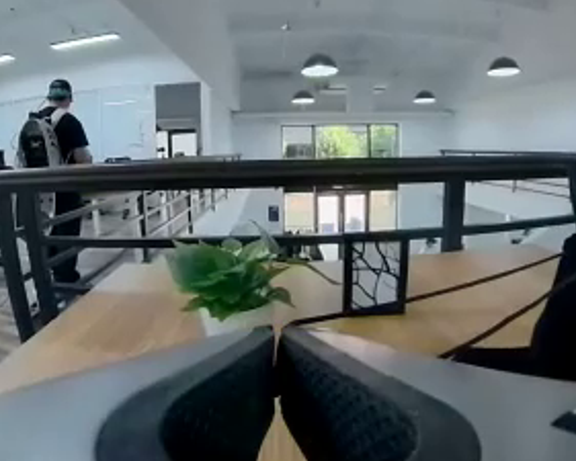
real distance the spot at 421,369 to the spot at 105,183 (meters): 0.97
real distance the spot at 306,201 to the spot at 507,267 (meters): 6.12
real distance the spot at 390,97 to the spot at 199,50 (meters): 4.15
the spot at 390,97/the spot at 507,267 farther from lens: spot at 390,97
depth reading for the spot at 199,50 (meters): 3.26
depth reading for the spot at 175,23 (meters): 2.35
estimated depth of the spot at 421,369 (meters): 0.08
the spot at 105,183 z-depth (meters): 0.84
